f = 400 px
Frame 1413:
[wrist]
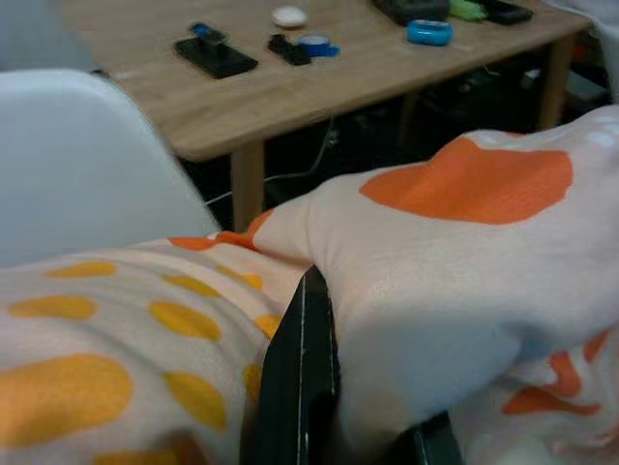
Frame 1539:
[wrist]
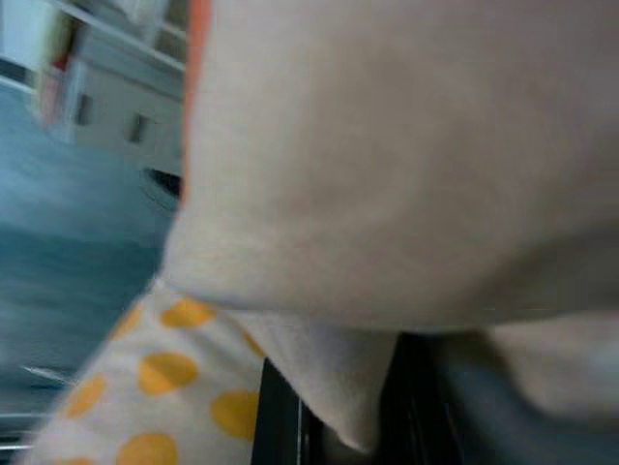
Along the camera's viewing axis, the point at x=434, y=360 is 0.07 metres out.
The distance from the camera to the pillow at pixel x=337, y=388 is 0.06 metres.
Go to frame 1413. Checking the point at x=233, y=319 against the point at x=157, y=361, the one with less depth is the point at x=157, y=361.
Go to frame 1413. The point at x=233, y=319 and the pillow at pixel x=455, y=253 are 0.05 metres apart.
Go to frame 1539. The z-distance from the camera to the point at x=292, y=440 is 0.06 metres.
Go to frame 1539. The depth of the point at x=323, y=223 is 0.07 metres.
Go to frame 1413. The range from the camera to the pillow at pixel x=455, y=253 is 0.07 metres.
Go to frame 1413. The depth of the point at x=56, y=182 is 0.36 metres.
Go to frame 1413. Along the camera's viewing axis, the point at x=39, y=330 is 0.07 metres out.
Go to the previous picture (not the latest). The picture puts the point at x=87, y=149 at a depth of 0.36 metres.
